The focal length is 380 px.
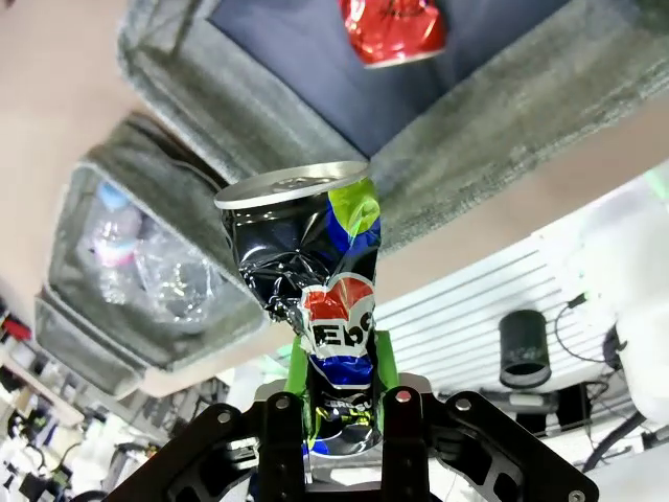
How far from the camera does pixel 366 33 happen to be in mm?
181

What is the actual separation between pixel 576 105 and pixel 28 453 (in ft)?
8.877

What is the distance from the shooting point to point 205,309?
0.470m

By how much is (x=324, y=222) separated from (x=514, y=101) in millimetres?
176

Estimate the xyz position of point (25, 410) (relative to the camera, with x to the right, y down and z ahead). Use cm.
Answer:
(-186.2, 90.6, 165.1)

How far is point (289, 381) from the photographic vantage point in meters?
0.119

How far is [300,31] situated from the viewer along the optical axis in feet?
0.727

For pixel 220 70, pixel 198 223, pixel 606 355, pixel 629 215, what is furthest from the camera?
pixel 606 355

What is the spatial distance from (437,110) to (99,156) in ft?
0.826

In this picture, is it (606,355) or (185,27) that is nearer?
(185,27)

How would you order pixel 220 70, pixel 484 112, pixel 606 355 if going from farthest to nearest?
pixel 606 355
pixel 220 70
pixel 484 112

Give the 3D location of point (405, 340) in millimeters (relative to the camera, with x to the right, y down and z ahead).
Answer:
(126, 138, 652)

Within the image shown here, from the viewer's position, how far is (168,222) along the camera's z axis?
272 millimetres

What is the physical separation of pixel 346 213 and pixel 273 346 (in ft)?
1.413

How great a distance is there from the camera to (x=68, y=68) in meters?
0.274

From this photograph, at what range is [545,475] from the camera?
0.236ft

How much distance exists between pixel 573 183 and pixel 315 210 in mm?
245

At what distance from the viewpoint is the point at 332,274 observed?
0.108 metres

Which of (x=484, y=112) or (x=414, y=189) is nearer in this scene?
(x=484, y=112)

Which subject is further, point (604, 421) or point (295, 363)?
point (604, 421)

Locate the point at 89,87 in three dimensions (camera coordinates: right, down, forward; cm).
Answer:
(-23.1, -16.4, 28.6)

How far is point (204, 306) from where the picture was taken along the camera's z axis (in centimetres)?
46.8

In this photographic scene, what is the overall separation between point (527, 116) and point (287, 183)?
163 mm
